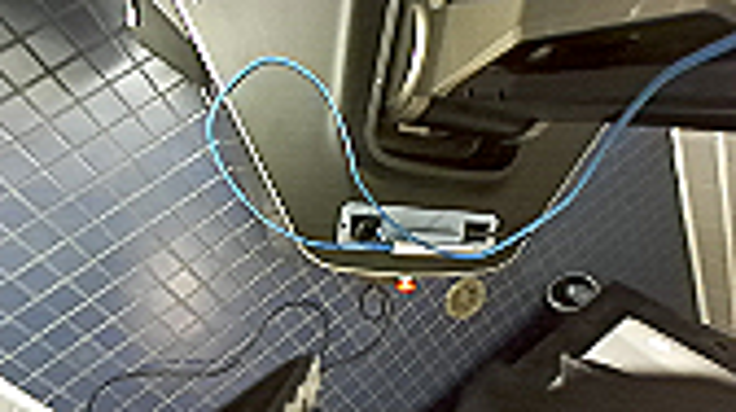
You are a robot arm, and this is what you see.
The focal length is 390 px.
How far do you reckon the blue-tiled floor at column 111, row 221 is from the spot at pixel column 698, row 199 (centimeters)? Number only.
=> 149.7
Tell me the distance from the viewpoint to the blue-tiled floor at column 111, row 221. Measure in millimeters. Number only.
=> 644
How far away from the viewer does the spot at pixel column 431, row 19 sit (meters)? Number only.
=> 0.345
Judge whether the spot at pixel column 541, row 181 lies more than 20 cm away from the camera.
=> Yes
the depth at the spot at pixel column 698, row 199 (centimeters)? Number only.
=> 115.4
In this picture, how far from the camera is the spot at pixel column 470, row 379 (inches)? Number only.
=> 42.2
